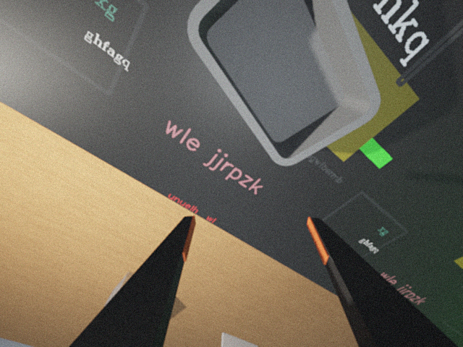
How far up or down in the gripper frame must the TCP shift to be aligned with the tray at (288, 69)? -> Up: 8.4 centimetres.
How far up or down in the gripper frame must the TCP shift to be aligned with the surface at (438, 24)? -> Up: 11.5 centimetres.
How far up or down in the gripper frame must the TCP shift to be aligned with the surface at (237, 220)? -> Down: 9.1 centimetres.
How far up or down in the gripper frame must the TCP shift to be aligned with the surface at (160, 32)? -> Up: 11.1 centimetres.
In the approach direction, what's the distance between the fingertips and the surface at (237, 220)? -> Around 9.6 centimetres.
